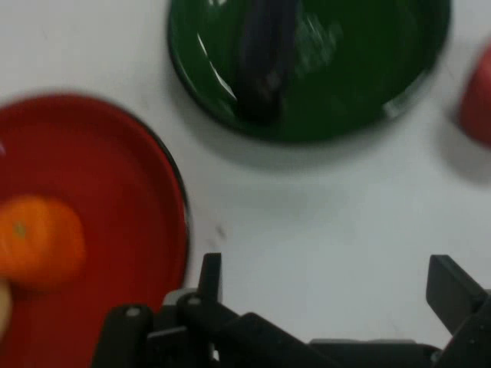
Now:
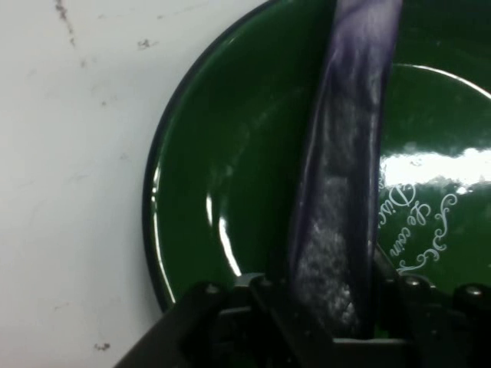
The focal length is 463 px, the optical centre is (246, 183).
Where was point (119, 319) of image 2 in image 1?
[148, 85]
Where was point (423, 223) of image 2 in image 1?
[320, 37]
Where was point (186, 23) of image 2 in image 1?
out of view
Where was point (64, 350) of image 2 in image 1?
[117, 99]
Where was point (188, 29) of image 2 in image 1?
out of view
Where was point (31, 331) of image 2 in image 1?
[100, 90]
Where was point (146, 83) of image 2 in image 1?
out of view
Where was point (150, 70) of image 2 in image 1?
out of view
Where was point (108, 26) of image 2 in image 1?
out of view
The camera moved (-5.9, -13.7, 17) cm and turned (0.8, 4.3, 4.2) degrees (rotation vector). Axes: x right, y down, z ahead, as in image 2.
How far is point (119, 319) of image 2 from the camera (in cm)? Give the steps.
In image 1: (148, 85)
Lens distortion: small
Without the rotation = (148, 85) rotated by (-0.8, -4.3, -4.2) degrees = (105, 99)
Shift in y = 99 - 319 = -220 px
Pixels from centre = 99 - 183 = -84 px
Depth = (focal length * move down - pixels from centre * move ahead) / shift = (463 * (-13.7) - (-84) * 17) / (-220) = (-6343.1 - (-1428)) / (-220) = -4915.1 / (-220) = 22.3 cm
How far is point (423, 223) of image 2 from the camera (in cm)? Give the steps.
In image 1: (320, 37)
Lens distortion: small
Without the rotation = (320, 37) rotated by (-0.8, -4.3, -4.2) degrees = (274, 42)
Shift in y = 42 - 223 = -181 px
Pixels from centre = 42 - 183 = -141 px
Depth = (focal length * move down - pixels from centre * move ahead) / shift = (463 * (-13.7) - (-141) * 17) / (-181) = (-6343.1 - (-2397)) / (-181) = -3946.1 / (-181) = 21.8 cm
